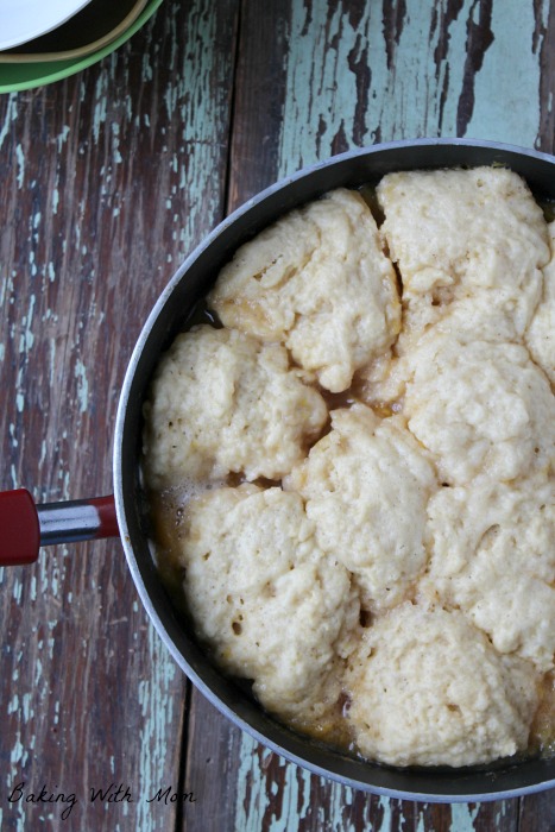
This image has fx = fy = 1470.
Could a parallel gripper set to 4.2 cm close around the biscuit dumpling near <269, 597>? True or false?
false
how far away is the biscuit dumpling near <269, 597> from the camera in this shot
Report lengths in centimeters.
60.6 cm from the camera.
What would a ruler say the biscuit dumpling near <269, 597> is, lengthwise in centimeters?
10.2 cm end to end.
